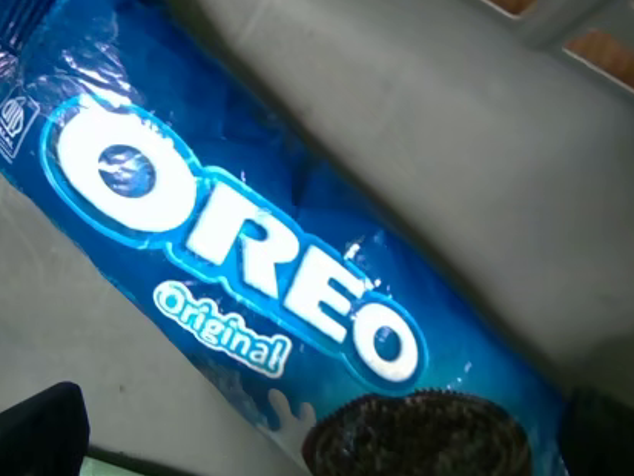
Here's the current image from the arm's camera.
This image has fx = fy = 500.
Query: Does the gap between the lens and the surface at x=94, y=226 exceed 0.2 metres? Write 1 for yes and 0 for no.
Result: 0
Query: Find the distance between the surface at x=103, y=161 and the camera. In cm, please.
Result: 10.0 centimetres, roughly.
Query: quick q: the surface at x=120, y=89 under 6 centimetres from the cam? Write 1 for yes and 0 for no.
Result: 0
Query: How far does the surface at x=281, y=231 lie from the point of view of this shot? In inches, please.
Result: Approximately 4.0 inches.
